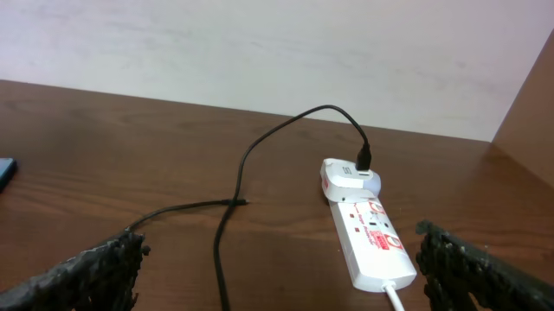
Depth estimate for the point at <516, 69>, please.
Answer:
54.7 centimeters
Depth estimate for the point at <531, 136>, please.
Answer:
53.7 centimeters
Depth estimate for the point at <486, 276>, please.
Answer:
6.7 centimeters
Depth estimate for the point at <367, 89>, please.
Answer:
57.1 centimeters
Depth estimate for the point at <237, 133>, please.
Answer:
50.7 centimeters
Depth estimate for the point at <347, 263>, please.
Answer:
28.9 centimeters
